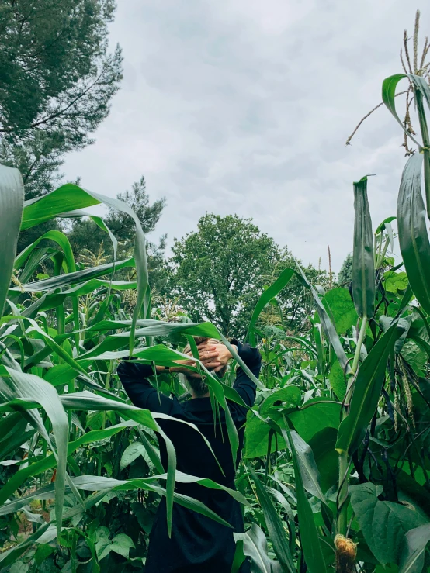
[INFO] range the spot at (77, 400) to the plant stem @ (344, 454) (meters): 0.66
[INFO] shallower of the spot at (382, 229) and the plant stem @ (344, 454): plant stem @ (344, 454)
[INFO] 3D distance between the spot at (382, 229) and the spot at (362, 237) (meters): 0.25
